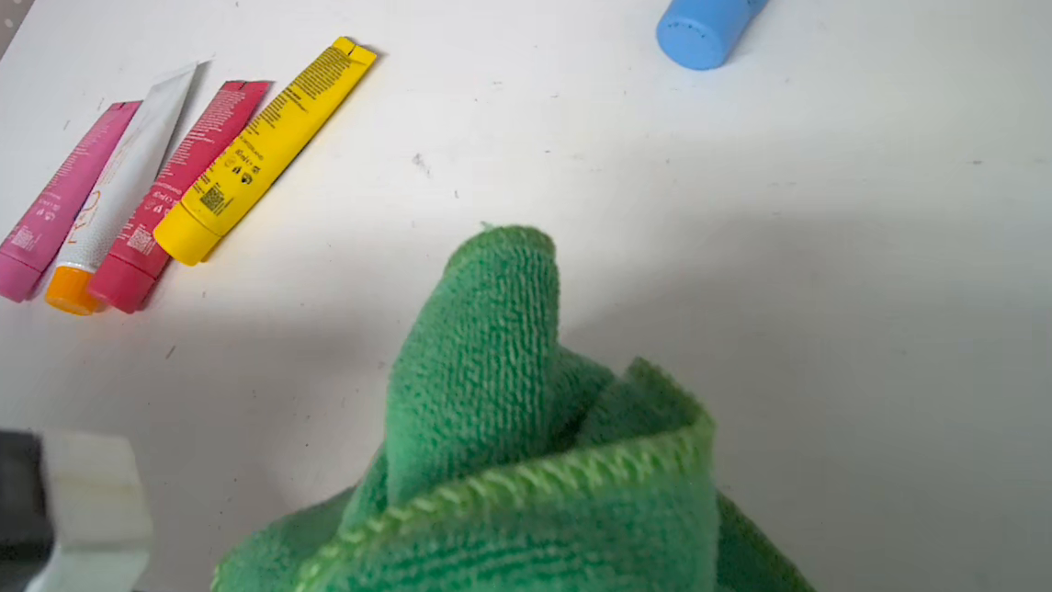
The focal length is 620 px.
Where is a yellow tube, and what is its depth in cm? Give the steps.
Pixel: (232, 184)
Endpoints: (170, 254), (355, 45)
Size in pixels = sqrt((355 - 170)^2 + (254 - 45)^2) = 279 px
Physical size: about 13.5 cm
Distance from the camera = focal length * physical size / size in pixels = 620 * 13.5 / 279 = 30.0 cm
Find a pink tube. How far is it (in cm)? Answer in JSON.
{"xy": [24, 256], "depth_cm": 39.7}
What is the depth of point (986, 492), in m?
0.15
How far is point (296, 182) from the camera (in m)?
0.30
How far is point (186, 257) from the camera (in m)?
0.31
